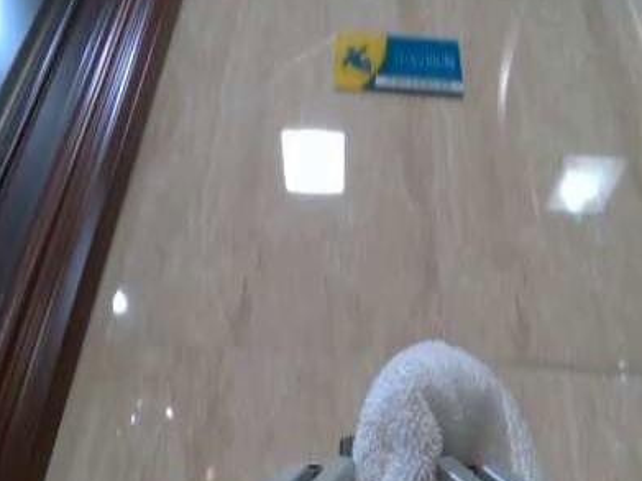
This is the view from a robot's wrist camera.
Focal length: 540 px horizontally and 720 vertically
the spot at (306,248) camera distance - 47.2 centimeters
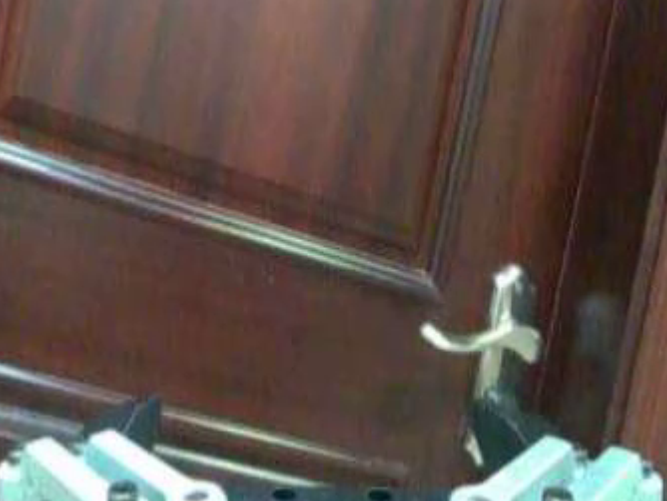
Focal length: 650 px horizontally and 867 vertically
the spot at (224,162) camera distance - 59.6 centimeters
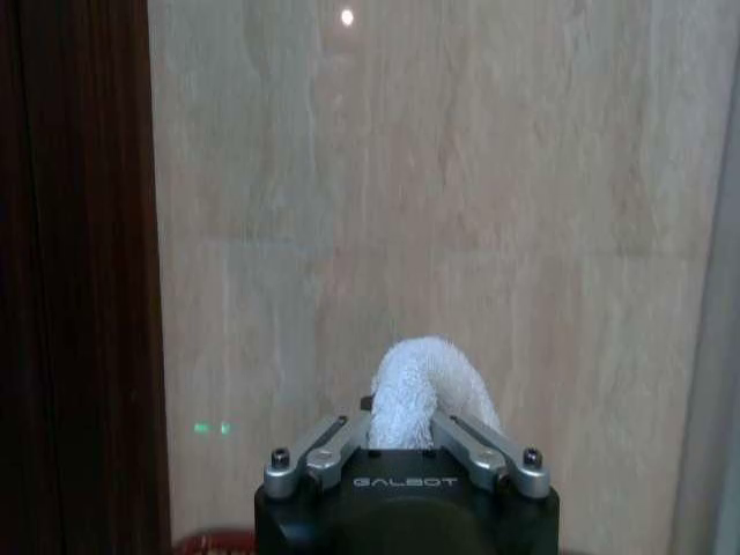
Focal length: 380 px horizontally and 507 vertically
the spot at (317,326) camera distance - 43.1 centimeters
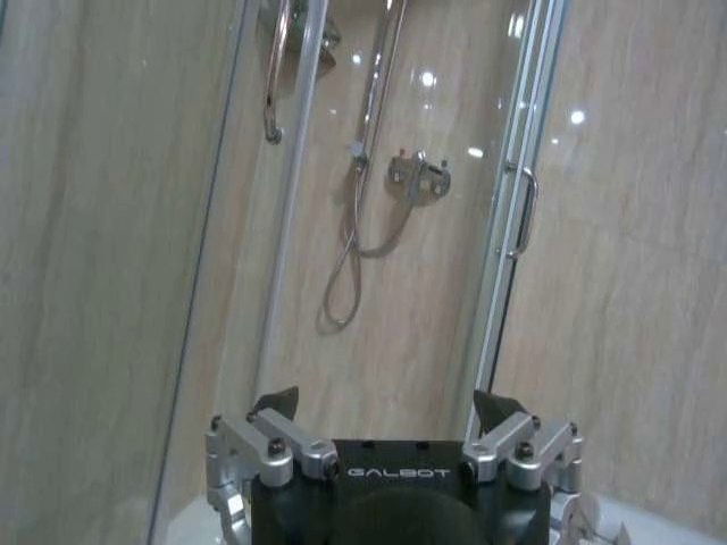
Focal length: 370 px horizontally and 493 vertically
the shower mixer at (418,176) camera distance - 126.3 centimeters
